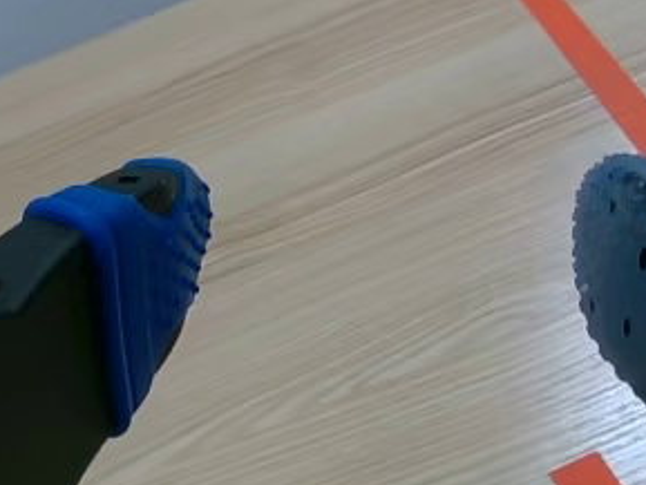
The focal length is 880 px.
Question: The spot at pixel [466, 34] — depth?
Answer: The spot at pixel [466, 34] sits 47.8 centimetres from the camera.

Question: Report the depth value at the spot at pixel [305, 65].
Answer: The camera is separated from the spot at pixel [305, 65] by 50.1 centimetres.

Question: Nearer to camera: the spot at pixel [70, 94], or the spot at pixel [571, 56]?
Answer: Weighing the spot at pixel [70, 94] against the spot at pixel [571, 56] for camera distance, the nearer is the spot at pixel [571, 56].

